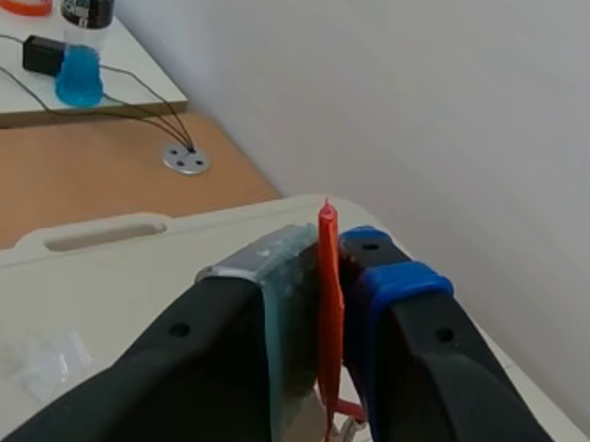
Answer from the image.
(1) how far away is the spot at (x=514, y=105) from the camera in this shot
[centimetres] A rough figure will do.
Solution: Around 72 centimeters.
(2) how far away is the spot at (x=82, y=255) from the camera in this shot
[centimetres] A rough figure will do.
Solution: Around 59 centimeters.
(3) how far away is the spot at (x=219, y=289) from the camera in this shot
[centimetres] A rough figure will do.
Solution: Around 10 centimeters.
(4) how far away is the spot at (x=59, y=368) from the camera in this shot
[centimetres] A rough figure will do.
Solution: Around 42 centimeters.
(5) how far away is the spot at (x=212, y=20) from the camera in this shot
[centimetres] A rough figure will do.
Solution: Around 116 centimeters.
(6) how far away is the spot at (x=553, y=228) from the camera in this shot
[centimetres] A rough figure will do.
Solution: Around 71 centimeters.
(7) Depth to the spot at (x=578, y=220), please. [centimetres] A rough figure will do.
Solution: About 68 centimeters from the camera.
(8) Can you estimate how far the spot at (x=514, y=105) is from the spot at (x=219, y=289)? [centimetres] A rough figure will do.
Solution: About 68 centimeters apart.
